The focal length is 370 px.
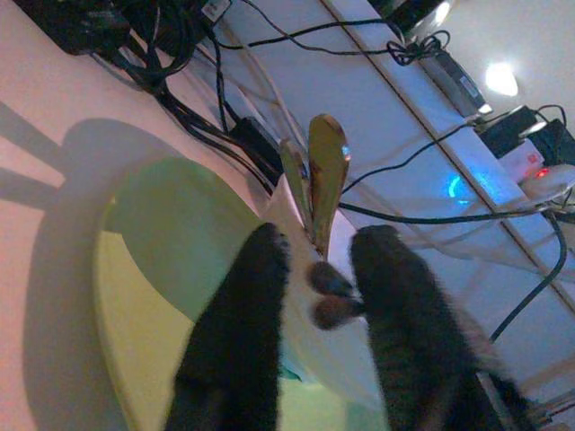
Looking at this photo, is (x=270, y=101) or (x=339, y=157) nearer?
(x=339, y=157)

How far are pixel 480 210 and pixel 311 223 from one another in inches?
15.15

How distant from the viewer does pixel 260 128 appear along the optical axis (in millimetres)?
475

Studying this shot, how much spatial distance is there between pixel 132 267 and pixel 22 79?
12.9cm

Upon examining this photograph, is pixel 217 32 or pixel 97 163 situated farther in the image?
pixel 217 32

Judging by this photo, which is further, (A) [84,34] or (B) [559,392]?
(B) [559,392]

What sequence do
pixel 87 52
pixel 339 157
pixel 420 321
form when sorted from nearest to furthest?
1. pixel 420 321
2. pixel 339 157
3. pixel 87 52

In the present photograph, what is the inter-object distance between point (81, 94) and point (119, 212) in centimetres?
11.5

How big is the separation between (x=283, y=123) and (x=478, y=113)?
0.241m

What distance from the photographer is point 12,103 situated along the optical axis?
0.177 meters

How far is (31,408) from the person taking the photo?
103 mm

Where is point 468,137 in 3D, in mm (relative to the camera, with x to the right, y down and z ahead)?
(220, -97, 447)

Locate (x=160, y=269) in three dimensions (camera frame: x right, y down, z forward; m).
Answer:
(-0.061, 0.025, 0.170)

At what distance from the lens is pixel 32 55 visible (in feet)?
0.716

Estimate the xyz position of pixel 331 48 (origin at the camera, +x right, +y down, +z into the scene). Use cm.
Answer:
(5.2, -21.7, 46.8)

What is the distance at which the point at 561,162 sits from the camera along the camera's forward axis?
1.566 feet

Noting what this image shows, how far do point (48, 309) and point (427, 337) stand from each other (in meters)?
0.124

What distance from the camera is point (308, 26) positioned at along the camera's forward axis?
47.0 centimetres

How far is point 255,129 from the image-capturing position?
1.500 feet

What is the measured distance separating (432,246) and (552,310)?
16.8 centimetres

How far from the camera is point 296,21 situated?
0.472 m

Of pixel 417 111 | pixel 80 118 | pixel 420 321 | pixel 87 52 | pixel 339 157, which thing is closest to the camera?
pixel 420 321

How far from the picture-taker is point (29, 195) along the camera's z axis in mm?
150
